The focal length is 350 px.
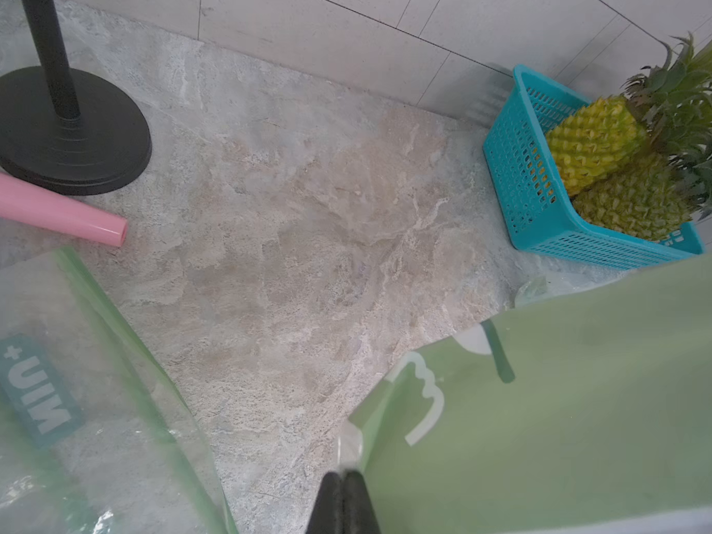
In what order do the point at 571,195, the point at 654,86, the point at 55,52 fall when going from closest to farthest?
1. the point at 55,52
2. the point at 654,86
3. the point at 571,195

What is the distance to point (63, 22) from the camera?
32.9cm

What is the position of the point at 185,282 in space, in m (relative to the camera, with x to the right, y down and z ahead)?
(-0.140, 0.013, 0.279)

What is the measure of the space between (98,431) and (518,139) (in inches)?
21.53

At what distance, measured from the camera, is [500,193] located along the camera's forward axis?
1.727 feet

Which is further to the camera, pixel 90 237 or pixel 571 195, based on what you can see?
pixel 571 195

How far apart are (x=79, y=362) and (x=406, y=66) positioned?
505 millimetres

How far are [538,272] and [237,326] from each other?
1.404 ft

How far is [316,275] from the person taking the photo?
33.8cm

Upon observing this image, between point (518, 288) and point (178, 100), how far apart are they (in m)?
0.453

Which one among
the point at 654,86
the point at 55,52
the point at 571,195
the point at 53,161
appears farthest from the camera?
the point at 571,195

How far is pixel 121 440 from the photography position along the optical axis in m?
0.217

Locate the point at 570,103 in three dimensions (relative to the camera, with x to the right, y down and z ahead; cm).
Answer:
(33.4, -23.6, 56.2)

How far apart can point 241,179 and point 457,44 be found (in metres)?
0.362

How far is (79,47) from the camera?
0.326 m

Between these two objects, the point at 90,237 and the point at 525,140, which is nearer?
the point at 90,237

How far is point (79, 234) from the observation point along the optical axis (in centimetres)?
25.2

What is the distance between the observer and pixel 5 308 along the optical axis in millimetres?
219

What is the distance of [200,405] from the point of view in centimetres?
24.7

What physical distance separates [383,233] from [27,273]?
31.1cm

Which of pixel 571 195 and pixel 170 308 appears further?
pixel 571 195

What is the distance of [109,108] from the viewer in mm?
297

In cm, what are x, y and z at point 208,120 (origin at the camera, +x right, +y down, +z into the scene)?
(-15.0, -13.8, 35.6)
